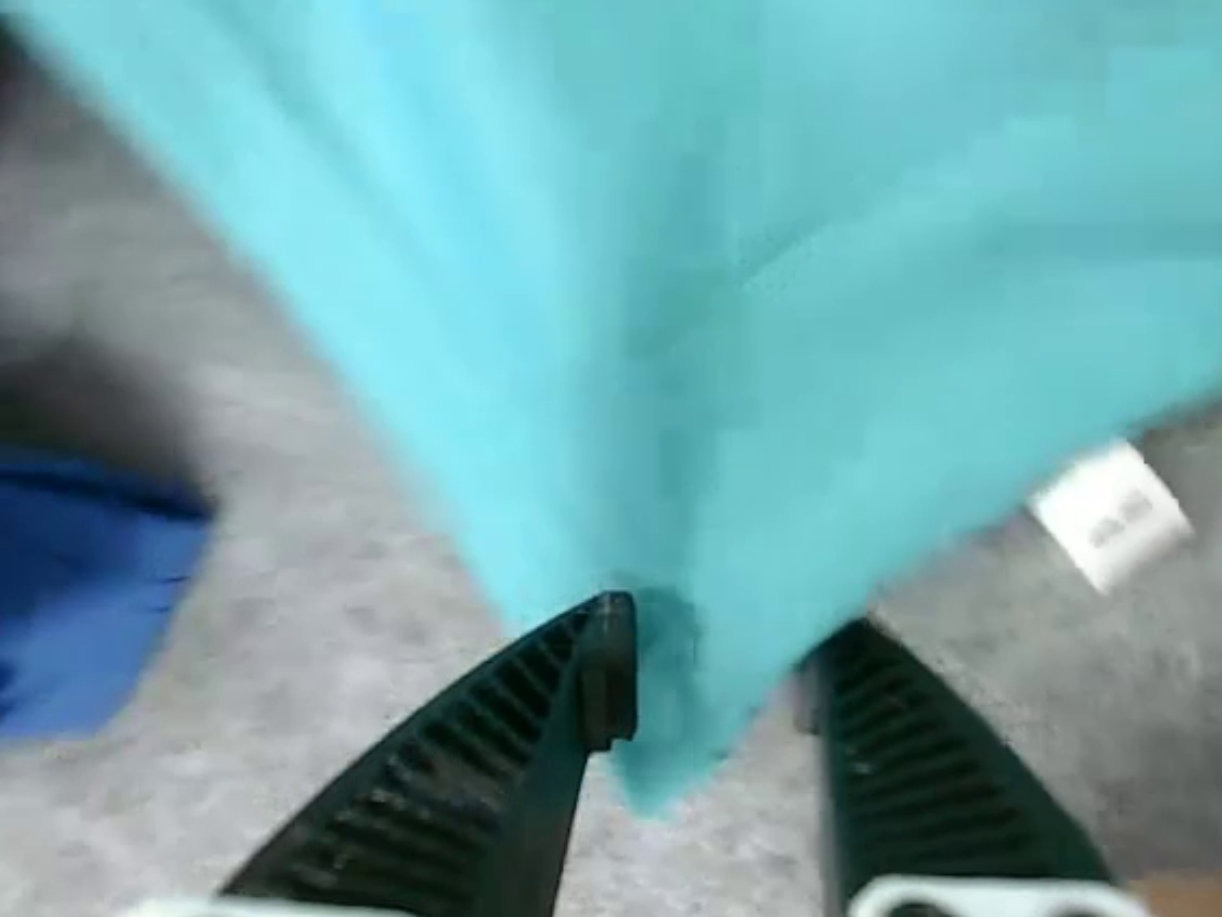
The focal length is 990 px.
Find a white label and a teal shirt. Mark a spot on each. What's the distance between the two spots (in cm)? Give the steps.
White label: at (1110, 517), depth ≈ 13.2 cm
Teal shirt: at (826, 269), depth ≈ 12.4 cm
Offset across the image ≈ 5.0 cm
Depth offset = 13.2 − 12.4 = 0.8 cm
Total distance = √(offset across the image² + depth offset²) = √(5.0² + 0.8²) = 5.1 cm
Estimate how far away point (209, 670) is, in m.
0.160
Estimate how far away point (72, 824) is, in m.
0.174
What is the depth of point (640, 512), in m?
0.135
